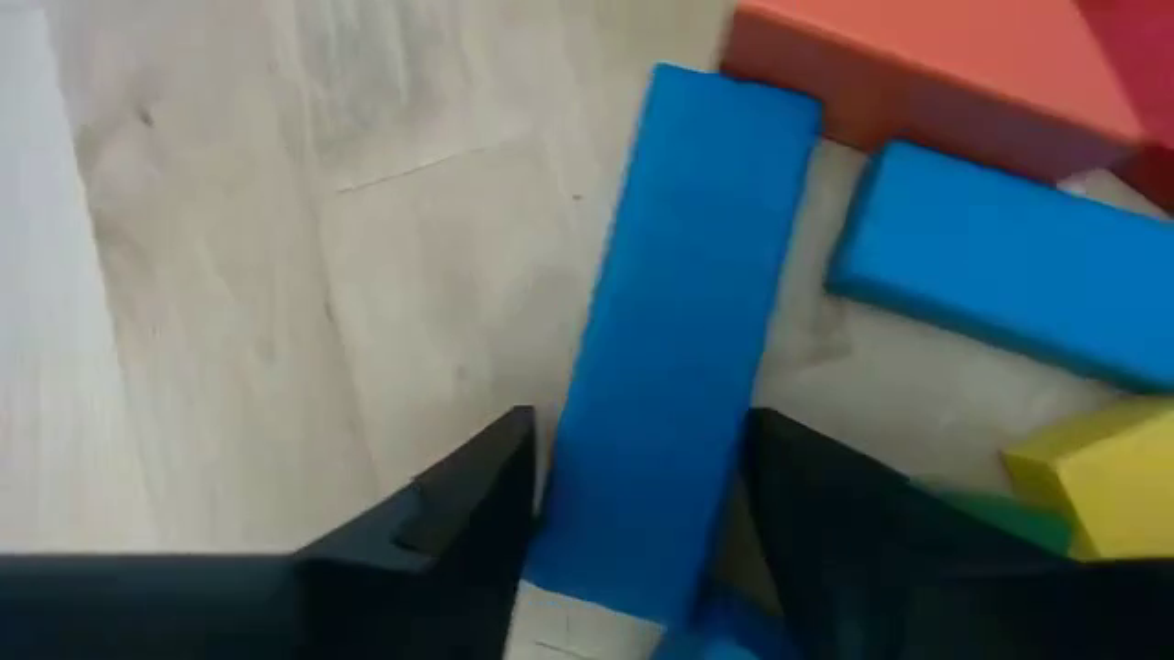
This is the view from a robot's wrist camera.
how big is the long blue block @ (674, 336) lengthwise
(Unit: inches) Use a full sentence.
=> The actual length of the long blue block @ (674, 336) is close to 3.3 inches.
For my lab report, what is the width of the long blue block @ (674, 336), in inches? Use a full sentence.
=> The breadth of the long blue block @ (674, 336) is about 1.1 inches.
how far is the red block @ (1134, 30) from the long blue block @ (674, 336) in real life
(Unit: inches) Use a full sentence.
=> The straight-line distance between the long blue block @ (674, 336) and the red block @ (1134, 30) is 3.6 inches.
